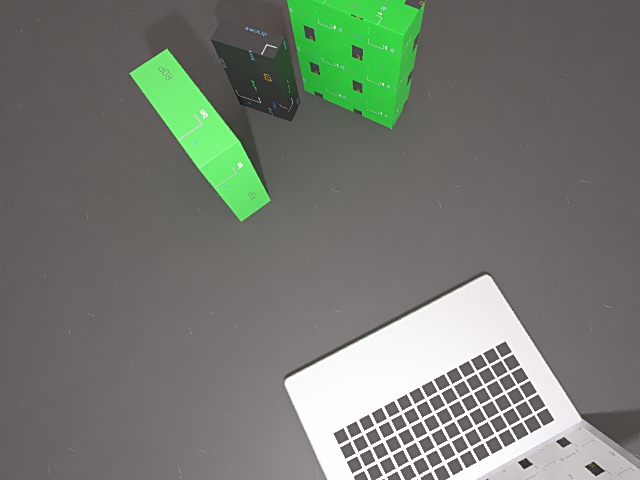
Is point x=248, y=102 nearer to the point the photo was taken from than point x=566, y=450? Yes or no? No.
Compute the depth of the box at pixel x=258, y=68 in camera coordinates. 62.4 cm.
Find the distance between point x=352, y=422 and the camera. 58.8 cm.
which of point x=526, y=368 and point x=387, y=137 does the camera see from farther away Point x=387, y=137.
